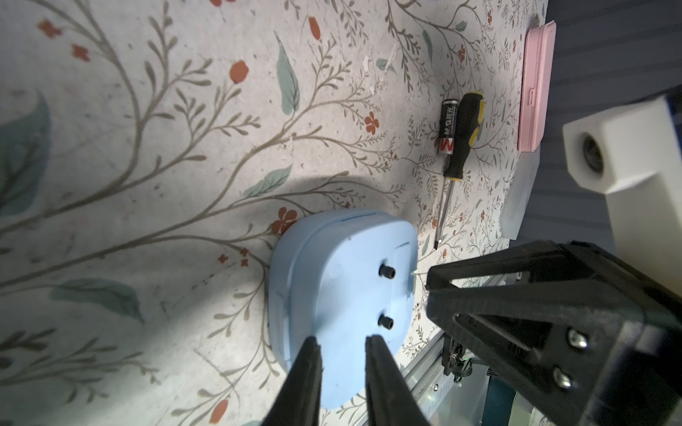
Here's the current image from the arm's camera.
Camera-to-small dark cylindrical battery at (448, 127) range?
~0.222 meters.
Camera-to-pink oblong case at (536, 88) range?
~0.413 meters.
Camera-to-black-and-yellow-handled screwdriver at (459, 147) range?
~0.236 meters.
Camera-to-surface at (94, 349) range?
~0.079 meters.
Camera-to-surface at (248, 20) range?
~0.097 meters.
